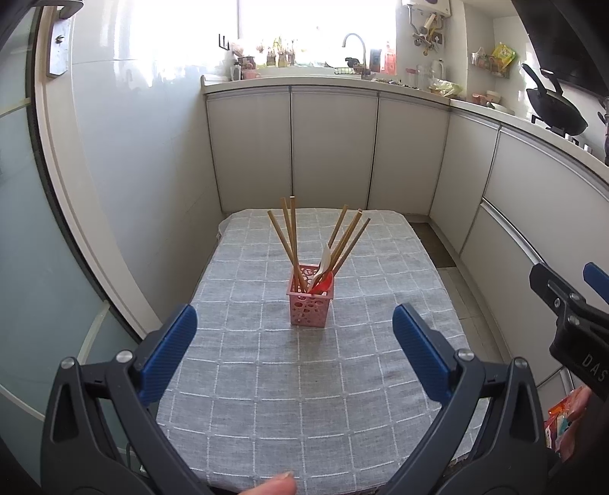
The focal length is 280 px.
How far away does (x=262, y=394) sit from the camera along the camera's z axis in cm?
32.0

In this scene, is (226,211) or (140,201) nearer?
(140,201)

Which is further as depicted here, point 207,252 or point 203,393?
point 207,252

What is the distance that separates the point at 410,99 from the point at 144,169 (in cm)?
110.6

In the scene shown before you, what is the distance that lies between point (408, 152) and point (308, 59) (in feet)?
3.02

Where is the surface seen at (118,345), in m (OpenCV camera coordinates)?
(-0.345, 0.208, 0.333)

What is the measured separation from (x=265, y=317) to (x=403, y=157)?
997mm

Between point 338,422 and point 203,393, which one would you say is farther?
point 203,393

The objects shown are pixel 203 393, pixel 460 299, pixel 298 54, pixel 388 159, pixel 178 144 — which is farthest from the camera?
pixel 298 54

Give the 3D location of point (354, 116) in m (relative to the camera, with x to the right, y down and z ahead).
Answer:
(0.273, -0.549, 0.930)

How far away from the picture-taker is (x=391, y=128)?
94.5 cm

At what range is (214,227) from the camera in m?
1.14

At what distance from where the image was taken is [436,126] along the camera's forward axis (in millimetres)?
907

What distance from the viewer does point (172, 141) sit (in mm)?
694

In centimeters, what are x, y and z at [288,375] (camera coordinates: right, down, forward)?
(-0.9, 22.8, 34.9)

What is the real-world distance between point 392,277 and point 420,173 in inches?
31.56

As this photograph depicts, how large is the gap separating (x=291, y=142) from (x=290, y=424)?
103.9cm

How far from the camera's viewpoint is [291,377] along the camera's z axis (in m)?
0.35

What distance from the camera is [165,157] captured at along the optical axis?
2.179 ft

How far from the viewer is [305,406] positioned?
30.3 centimetres

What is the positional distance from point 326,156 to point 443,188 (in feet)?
2.12

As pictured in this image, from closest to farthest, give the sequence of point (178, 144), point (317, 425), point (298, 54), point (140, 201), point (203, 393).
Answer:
point (317, 425) → point (203, 393) → point (140, 201) → point (178, 144) → point (298, 54)

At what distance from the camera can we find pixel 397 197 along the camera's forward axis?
115.4 centimetres
